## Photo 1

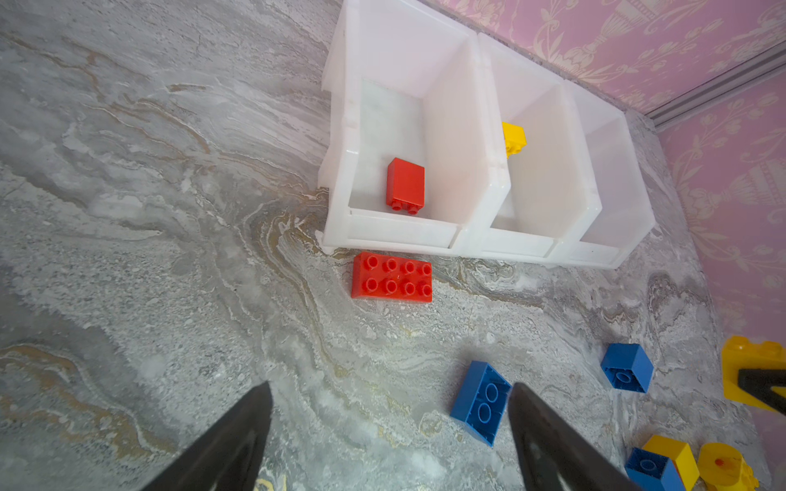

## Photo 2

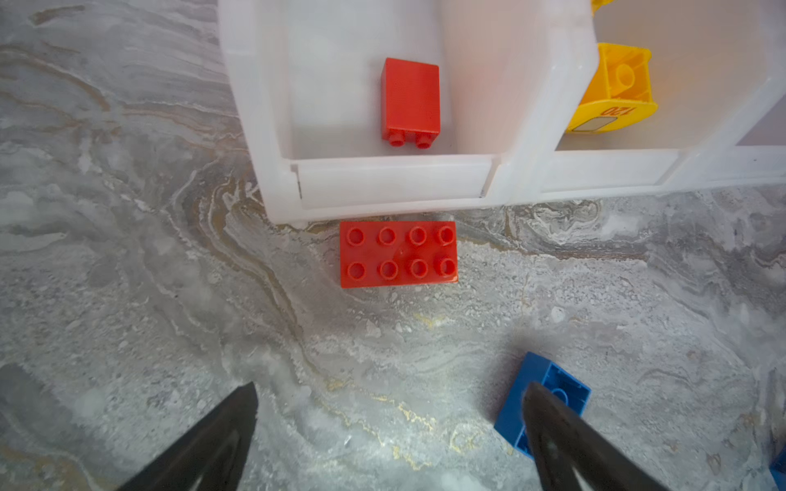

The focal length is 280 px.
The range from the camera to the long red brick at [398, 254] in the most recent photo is 6 inches.
